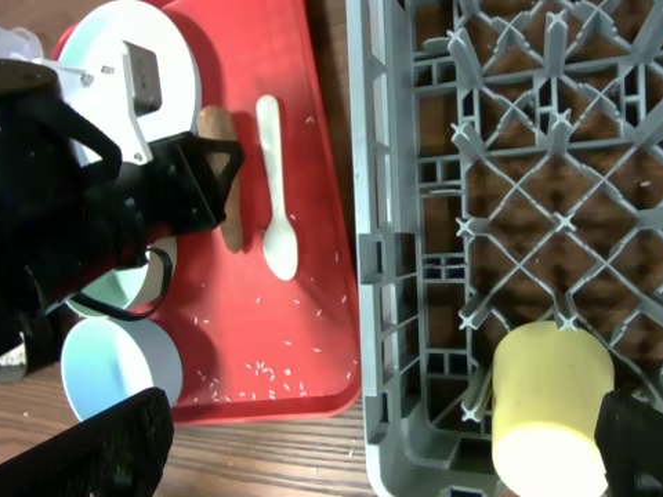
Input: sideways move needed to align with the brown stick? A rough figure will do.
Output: left 14 centimetres
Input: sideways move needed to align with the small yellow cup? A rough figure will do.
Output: right 9 centimetres
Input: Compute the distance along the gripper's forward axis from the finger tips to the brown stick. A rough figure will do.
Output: 31 centimetres
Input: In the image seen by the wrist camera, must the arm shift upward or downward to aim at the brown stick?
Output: up
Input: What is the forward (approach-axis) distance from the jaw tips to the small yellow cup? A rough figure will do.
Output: 13 centimetres
